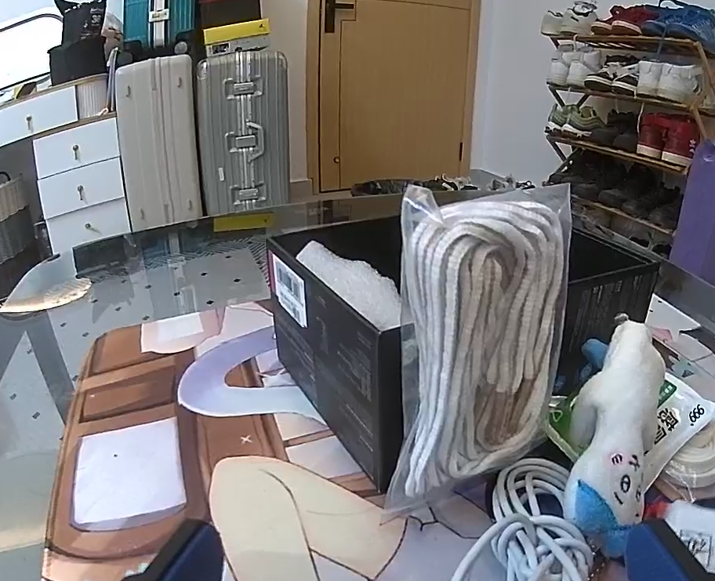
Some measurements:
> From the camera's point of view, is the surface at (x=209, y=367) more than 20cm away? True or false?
True
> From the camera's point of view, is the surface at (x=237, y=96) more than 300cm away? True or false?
False
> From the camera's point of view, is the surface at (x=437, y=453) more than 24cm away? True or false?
False
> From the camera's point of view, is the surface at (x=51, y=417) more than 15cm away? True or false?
True
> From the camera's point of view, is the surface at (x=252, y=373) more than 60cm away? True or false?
False
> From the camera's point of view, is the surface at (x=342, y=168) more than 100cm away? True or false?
True
